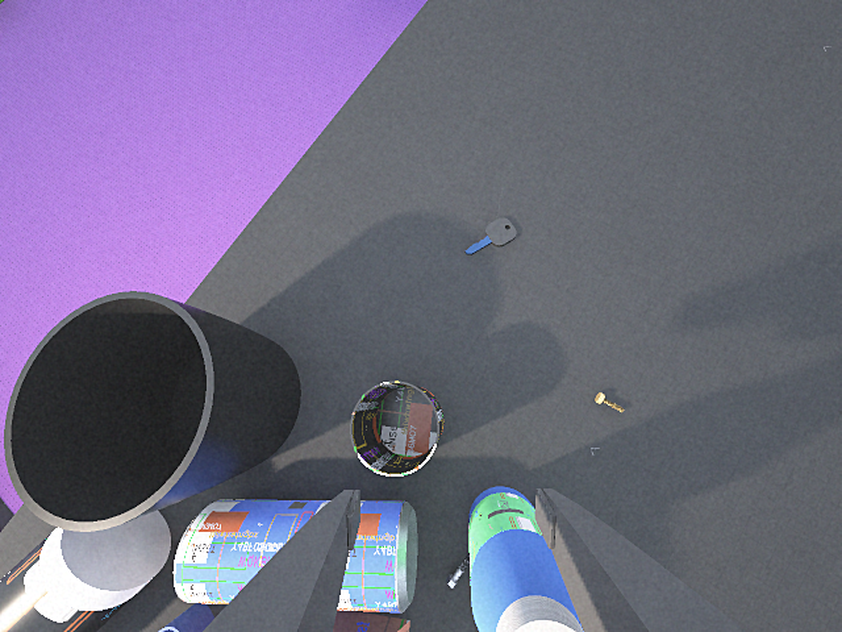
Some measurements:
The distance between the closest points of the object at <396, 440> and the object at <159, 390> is 5.4cm.
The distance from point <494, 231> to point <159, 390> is 27.9cm.
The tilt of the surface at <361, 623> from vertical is 0°.
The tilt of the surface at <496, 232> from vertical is 90°.
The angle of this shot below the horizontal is 75°.
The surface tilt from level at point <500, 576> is 69°.
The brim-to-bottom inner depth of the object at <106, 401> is 9.0cm.
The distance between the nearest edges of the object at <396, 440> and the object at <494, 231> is 10.8cm.
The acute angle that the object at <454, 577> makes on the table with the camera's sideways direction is 50°.
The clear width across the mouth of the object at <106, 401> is 10.6cm.
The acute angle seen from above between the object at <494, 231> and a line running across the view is 30°.
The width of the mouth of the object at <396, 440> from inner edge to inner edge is 4.9cm.
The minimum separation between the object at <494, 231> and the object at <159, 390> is 15.9cm.
